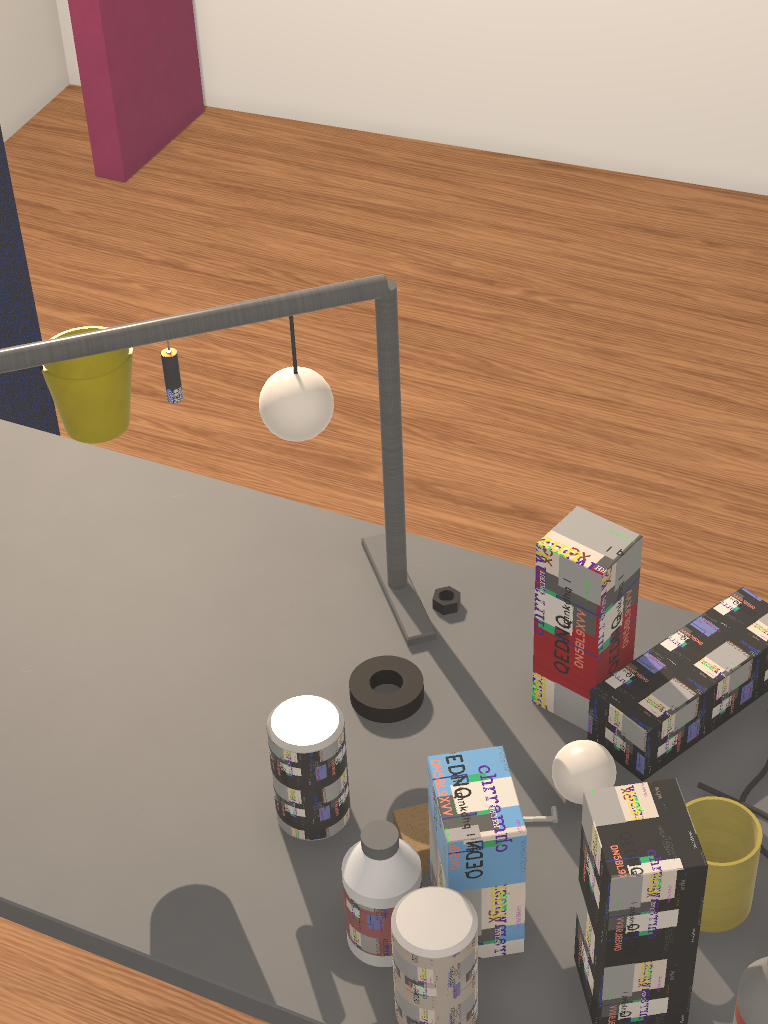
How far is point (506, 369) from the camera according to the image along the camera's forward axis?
3596 millimetres

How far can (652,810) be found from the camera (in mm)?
1301

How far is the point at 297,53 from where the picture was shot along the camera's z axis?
4317 millimetres

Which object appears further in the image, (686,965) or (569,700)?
(569,700)

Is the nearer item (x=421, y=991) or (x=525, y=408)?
(x=421, y=991)

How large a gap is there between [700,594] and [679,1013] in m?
1.739

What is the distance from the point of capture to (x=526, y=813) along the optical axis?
5.154ft

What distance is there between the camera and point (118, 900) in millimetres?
1514

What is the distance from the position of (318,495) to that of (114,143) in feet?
4.266

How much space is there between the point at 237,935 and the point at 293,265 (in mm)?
2604

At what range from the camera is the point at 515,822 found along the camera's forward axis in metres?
1.365

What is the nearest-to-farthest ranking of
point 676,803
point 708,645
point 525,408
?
point 676,803 < point 708,645 < point 525,408

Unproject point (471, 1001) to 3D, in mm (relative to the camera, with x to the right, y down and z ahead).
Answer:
(68, 380, 1377)

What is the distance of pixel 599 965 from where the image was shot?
134.1 centimetres

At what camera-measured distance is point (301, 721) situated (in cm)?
149.9

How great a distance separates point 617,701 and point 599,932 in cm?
29.8

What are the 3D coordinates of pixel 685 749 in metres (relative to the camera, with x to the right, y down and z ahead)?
(0.275, 0.217, 1.618)
